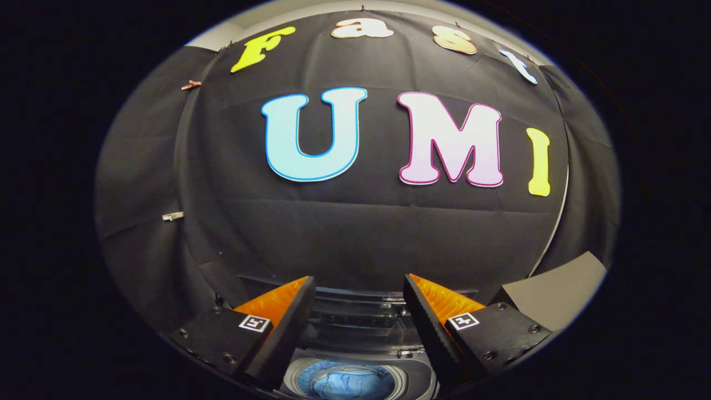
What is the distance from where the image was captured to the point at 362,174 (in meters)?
0.49

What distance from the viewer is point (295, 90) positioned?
1.412 feet

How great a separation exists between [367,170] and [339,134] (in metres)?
0.14

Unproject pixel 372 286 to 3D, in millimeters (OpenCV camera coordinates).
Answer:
(45, 323, 588)

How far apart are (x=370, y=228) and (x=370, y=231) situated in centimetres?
1.2

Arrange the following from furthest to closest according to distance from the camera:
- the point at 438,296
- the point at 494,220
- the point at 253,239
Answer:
the point at 253,239 → the point at 494,220 → the point at 438,296

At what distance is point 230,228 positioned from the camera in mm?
564

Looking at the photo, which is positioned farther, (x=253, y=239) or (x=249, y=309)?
(x=253, y=239)

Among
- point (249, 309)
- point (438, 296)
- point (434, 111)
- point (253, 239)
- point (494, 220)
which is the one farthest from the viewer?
point (253, 239)

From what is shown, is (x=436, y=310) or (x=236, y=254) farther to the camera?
(x=236, y=254)

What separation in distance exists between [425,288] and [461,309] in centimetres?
3.8

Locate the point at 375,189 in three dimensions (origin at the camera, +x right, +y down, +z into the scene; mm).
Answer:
(42, -58, 494)

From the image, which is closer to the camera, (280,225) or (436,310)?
(436,310)

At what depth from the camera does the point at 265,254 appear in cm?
58.0

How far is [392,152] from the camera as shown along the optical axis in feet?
1.53

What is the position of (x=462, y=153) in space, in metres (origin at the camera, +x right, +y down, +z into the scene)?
(0.300, -0.181, 0.450)

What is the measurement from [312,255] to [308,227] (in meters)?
0.12

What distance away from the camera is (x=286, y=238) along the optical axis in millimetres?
552

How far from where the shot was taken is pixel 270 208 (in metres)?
0.53

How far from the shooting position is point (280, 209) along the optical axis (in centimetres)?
52.4

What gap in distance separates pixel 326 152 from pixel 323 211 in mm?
192

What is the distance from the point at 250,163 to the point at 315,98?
0.31 m

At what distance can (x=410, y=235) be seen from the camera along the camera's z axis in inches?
20.62
